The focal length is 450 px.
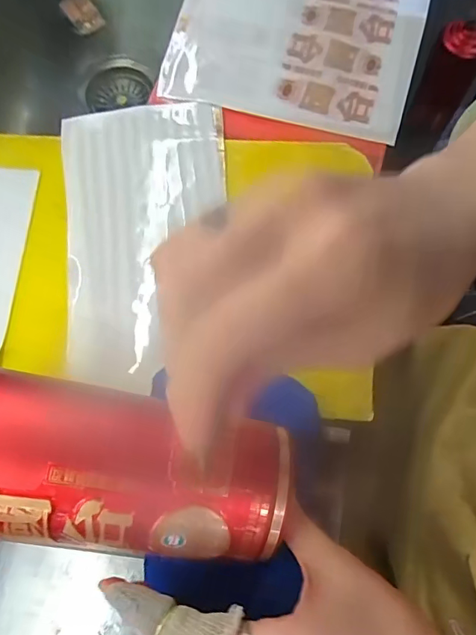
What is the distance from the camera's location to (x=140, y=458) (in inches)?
8.26

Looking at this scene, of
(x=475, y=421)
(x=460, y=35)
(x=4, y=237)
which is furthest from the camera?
(x=460, y=35)

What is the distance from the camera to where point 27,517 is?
0.189m

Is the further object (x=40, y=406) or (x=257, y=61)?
(x=257, y=61)

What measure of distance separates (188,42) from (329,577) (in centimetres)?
47.4

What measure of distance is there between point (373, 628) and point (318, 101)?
42.8 cm

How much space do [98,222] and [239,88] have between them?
7.19 inches

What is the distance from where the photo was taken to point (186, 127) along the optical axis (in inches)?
17.49

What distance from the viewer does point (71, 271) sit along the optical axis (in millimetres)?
385

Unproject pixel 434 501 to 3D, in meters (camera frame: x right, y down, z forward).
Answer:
(0.144, 0.136, 0.306)

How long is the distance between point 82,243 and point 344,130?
247 mm

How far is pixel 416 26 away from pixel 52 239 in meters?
0.405

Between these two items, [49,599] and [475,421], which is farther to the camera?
[475,421]

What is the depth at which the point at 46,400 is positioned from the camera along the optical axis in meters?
0.225

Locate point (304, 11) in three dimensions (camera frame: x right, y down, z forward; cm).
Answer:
(6.5, -28.1, 50.7)

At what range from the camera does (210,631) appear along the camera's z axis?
0.170m

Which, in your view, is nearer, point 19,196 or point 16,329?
point 16,329

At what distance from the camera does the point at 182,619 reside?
173 millimetres

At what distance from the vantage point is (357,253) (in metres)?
0.135

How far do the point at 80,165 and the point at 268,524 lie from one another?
0.341m

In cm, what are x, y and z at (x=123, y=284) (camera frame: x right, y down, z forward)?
(-9.3, -2.1, 38.3)

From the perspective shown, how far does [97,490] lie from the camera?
193 millimetres

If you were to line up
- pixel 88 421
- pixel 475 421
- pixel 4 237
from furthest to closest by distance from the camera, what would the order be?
pixel 4 237 > pixel 475 421 > pixel 88 421
